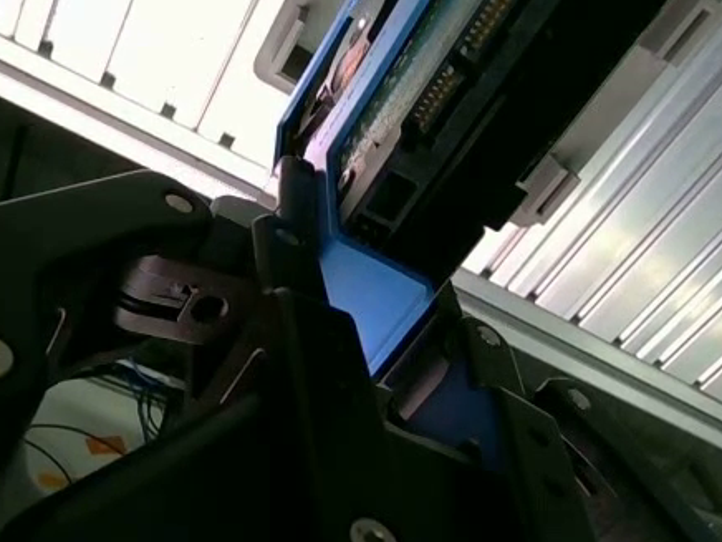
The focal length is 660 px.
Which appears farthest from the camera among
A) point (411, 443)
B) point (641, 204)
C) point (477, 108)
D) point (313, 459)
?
point (641, 204)

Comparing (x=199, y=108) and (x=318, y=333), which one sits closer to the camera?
(x=318, y=333)

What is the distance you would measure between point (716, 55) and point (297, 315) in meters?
0.394

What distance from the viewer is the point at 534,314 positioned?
1.585 ft

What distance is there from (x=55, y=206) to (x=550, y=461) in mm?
81

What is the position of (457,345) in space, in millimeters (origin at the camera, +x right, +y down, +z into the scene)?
(18, 14, 126)

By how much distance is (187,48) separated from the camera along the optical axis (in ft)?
1.242

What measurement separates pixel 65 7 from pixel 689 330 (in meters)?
0.471

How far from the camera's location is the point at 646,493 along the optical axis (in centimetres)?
10.7

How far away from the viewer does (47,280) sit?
0.084 meters

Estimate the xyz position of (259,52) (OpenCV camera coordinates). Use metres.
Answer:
(-0.059, -0.126, 0.375)

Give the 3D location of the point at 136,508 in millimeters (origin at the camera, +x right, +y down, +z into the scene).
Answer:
(-22, 24, 63)

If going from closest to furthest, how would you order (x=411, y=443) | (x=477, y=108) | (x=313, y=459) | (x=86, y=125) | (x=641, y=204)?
(x=313, y=459) < (x=411, y=443) < (x=477, y=108) < (x=86, y=125) < (x=641, y=204)

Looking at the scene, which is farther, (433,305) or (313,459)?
(433,305)

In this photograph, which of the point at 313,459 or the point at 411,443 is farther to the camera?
the point at 411,443

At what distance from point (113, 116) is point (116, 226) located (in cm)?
33.7

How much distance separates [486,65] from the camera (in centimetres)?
11.4

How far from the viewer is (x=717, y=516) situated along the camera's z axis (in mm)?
1632

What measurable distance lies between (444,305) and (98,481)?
0.085 meters

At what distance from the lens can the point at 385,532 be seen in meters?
0.069

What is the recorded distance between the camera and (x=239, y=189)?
1.389 feet

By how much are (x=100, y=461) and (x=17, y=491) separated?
1.522m

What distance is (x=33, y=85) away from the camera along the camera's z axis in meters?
0.384
